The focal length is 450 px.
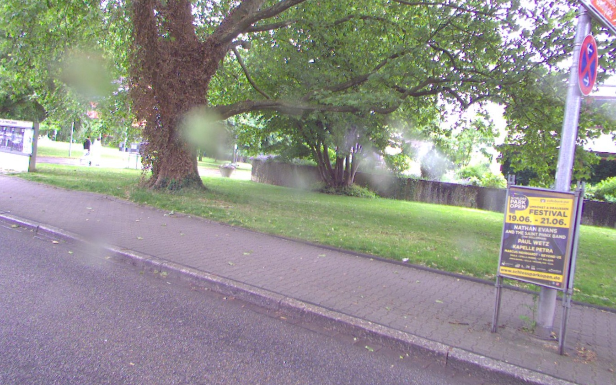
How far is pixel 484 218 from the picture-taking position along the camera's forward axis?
18.4 meters

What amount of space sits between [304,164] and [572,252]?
2520 cm

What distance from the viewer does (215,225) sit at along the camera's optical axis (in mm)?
9593

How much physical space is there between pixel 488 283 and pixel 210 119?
31.7 ft

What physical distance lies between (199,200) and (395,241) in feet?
19.4

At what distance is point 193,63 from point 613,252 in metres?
12.7

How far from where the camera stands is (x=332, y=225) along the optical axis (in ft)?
34.3

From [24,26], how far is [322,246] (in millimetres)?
12668

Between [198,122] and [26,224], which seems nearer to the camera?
[26,224]

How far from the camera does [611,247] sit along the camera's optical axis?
12.7 m

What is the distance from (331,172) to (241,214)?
16.2 m

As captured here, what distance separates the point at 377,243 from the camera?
28.3 ft

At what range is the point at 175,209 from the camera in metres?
10.8

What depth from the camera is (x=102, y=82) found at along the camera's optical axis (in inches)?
814

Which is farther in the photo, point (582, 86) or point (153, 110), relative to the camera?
point (153, 110)

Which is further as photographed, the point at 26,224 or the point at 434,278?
the point at 26,224

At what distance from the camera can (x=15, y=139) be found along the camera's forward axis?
1691 centimetres

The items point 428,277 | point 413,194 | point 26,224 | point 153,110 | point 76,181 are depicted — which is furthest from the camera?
point 413,194

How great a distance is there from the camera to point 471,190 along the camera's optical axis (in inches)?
977

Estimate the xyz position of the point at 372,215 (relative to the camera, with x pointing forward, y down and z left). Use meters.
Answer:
(15.13, 0.72, -2.16)

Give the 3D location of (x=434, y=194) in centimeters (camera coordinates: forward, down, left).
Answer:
(2563, 10, -725)

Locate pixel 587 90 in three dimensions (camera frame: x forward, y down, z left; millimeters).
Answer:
(4532, -1004, -2858)

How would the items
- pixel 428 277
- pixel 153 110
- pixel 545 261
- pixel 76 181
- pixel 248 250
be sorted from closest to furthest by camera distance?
pixel 545 261 → pixel 428 277 → pixel 248 250 → pixel 153 110 → pixel 76 181
